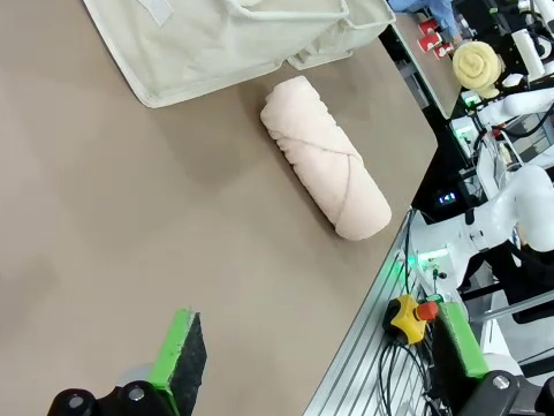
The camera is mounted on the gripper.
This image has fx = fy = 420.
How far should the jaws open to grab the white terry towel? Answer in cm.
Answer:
Something like 7.5 cm.
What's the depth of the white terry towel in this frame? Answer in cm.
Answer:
The white terry towel sits about 48.8 cm away.
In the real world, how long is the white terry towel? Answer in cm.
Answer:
21.2 cm end to end.
